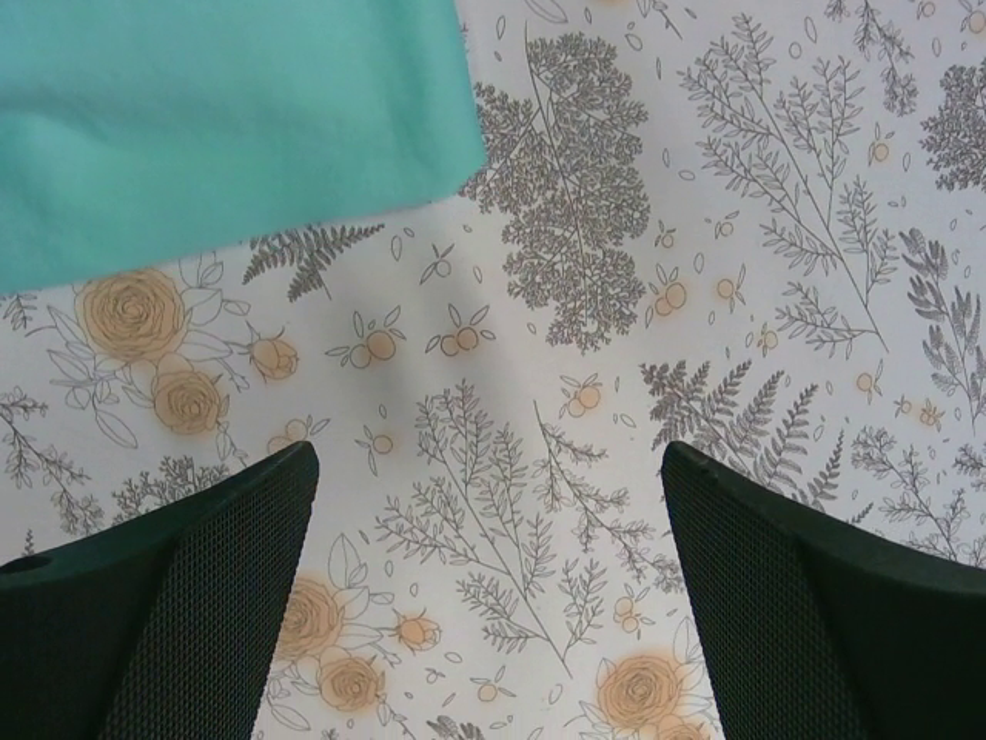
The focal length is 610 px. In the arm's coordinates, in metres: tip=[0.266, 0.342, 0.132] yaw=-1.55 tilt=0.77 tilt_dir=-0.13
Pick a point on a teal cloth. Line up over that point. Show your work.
Teal cloth: pixel (173, 130)
Where the gripper would land: (452, 392)
Offset right in the picture ≈ -0.100 m
Offset up in the picture ≈ 0.098 m
Picture right, in the arm's axes = (cos(yaw), sin(yaw)) = (cos(-1.55), sin(-1.55)) = (0.021, -1.000)
Picture up, in the arm's axes = (-sin(yaw), cos(yaw)) = (1.000, 0.021)
Move = offset right × picture right + offset up × picture up = -0.100 × (0.021, -1.000) + 0.098 × (1.000, 0.021) = (0.096, 0.102) m
New position = tip + move = (0.266, 0.342) + (0.096, 0.102) = (0.362, 0.444) m
Length of the move = √(0.096² + 0.102²) = 0.140 m
Lined up to begin with (within 0.02 m)? 0.140 ≥ 0.02, so no
